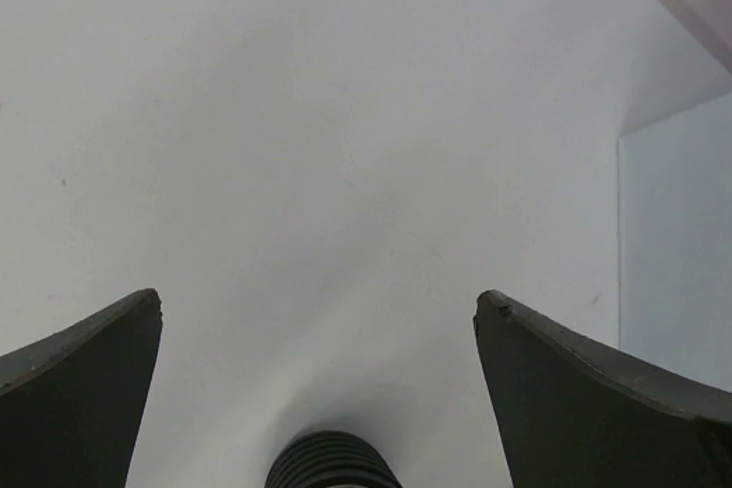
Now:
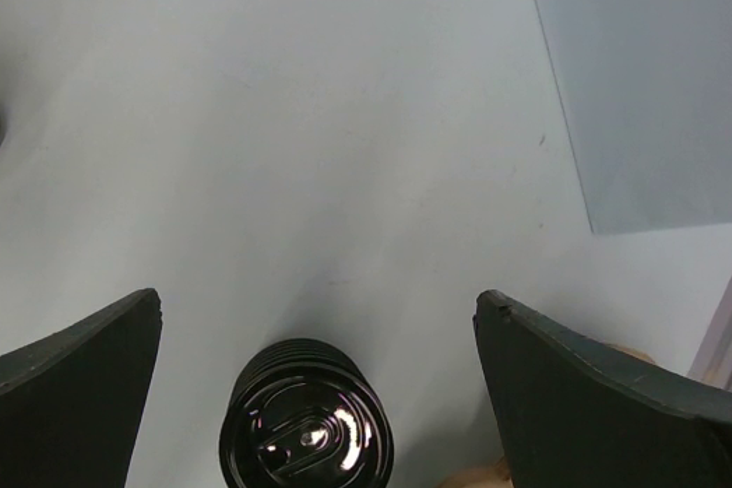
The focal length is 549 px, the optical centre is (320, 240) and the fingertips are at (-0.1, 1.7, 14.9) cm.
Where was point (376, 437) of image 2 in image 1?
out of view
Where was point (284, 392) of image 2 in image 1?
out of view
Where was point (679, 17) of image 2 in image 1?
out of view
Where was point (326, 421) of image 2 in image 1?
out of view
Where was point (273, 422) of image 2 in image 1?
out of view
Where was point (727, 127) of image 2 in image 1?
out of view
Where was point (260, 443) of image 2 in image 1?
out of view
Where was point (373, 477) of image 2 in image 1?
out of view
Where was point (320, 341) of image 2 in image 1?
[348, 436]
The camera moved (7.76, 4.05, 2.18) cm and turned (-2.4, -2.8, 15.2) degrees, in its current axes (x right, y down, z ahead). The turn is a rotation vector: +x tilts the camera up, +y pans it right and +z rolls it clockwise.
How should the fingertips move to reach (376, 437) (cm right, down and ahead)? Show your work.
In image 1: out of view, so can't triangulate
Depth by eye ≈ 27.8 cm
Right of the camera = (x − centre x) × depth / focal length = (376 − 320) × 27.8 / 549 = 2.8 cm
Down from the camera = (y − centre y) × depth / focal length = (437 − 240) × 27.8 / 549 = 10.0 cm
From the fingertips = (right, down, depth) − fingertips = (2.8, 10.0, 27.8) − (-0.1, 1.7, 14.9) = (2.9, 8.3, 12.9) cm
Is that point where the fingertips would close? no
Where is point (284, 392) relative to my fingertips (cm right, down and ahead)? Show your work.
In image 1: out of view, so can't triangulate
Depth by eye ≈ 28.8 cm
Right of the camera = (x − centre x) × depth / focal length = (284 − 320) × 28.8 / 549 = -1.9 cm
Down from the camera = (y − centre y) × depth / focal length = (392 − 240) × 28.8 / 549 = 8.0 cm
From the fingertips = (right, down, depth) − fingertips = (-1.9, 8.0, 28.8) − (-0.1, 1.7, 14.9) = (-1.8, 6.3, 13.9) cm
Is that point where the fingertips would close? no
